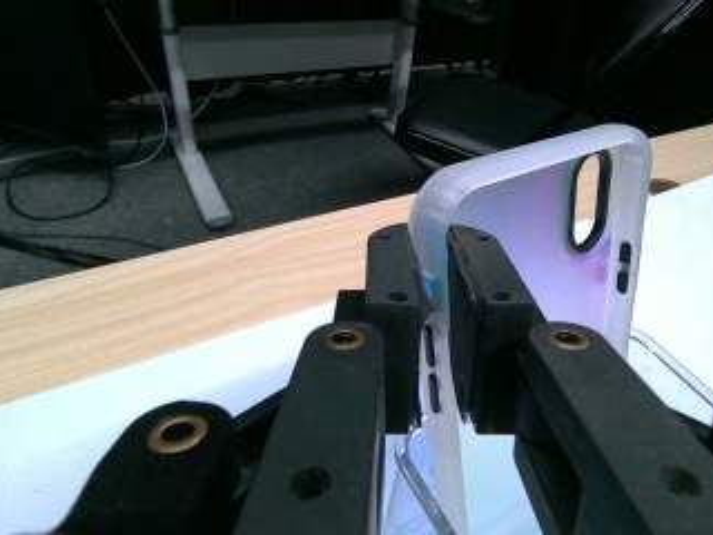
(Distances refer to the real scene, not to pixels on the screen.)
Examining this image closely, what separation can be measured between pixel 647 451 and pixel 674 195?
40.7cm

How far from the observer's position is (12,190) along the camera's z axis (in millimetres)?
1408

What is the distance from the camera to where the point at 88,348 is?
0.252 metres

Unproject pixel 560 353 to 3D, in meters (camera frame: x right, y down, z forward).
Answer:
(0.030, 0.012, 0.068)

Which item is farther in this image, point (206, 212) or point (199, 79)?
point (199, 79)

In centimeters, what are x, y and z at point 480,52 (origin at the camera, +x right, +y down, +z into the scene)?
(55.2, -95.7, 210.5)

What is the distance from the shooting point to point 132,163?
5.100ft

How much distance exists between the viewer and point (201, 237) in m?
1.317

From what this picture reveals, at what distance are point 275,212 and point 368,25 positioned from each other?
71.3 centimetres

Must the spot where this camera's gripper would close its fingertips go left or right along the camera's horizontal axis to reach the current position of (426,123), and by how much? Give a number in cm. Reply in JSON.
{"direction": "right", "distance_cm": 12.0}

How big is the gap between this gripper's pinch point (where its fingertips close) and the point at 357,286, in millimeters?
189

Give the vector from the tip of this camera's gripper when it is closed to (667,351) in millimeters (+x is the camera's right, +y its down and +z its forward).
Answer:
(151, 44, 141)

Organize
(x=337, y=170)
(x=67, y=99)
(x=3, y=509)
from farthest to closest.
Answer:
(x=337, y=170) → (x=67, y=99) → (x=3, y=509)

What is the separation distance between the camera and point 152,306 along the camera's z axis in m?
0.276

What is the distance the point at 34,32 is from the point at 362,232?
53.11 inches

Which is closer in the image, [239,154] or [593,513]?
[593,513]

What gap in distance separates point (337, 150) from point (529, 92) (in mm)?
779

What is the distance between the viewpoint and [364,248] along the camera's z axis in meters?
0.330

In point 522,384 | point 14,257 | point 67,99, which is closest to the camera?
point 522,384

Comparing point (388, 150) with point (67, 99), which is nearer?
point (67, 99)

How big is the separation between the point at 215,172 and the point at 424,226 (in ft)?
5.043

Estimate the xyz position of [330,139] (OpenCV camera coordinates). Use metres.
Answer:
(-0.089, -0.467, 1.777)

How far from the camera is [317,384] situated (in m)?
0.065

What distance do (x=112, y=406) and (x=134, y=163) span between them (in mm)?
1510

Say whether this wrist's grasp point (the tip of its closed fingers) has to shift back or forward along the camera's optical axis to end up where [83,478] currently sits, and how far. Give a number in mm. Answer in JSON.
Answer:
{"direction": "forward", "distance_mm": 80}

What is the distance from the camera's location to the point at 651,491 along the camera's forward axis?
0.045m

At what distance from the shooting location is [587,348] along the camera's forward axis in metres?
0.069
